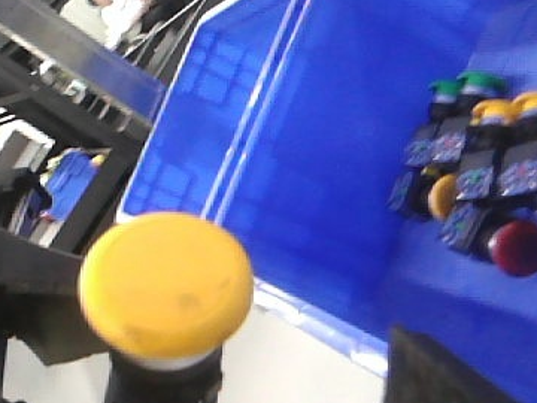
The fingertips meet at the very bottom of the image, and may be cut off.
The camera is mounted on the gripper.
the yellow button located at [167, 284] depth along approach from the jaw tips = 4 cm
